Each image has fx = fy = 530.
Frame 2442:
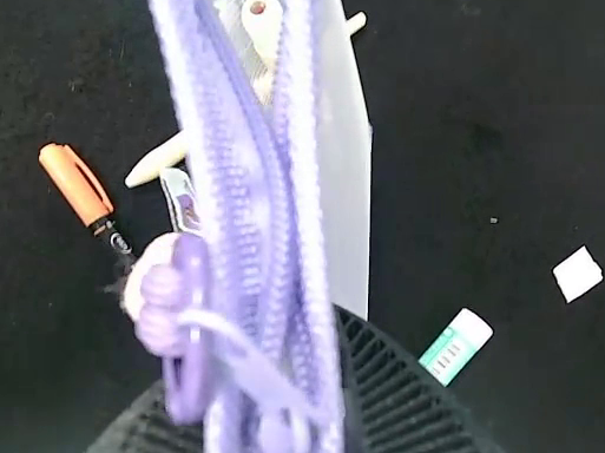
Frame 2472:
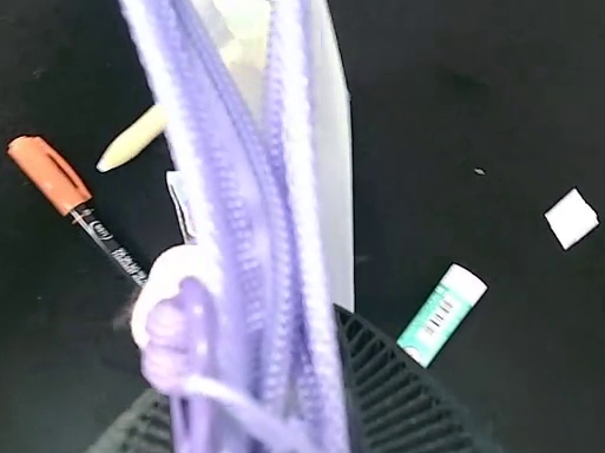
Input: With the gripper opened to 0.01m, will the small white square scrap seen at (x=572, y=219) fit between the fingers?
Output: no
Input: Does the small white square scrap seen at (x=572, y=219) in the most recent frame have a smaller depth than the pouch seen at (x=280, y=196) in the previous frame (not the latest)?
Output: no
